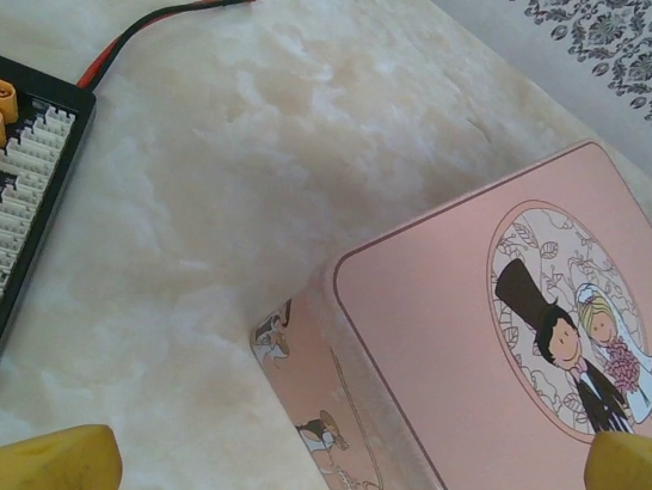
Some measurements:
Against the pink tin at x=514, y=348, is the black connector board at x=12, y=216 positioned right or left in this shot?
Left.
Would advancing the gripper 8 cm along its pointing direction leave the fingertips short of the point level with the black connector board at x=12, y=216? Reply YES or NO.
YES.
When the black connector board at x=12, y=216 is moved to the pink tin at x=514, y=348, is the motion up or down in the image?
Down.
